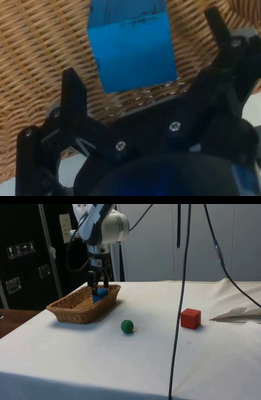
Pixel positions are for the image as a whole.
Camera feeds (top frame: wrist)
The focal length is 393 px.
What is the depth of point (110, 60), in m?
0.249
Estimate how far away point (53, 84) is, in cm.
32.6
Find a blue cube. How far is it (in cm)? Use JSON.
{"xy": [131, 38], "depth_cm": 23.9}
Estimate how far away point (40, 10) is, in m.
0.290
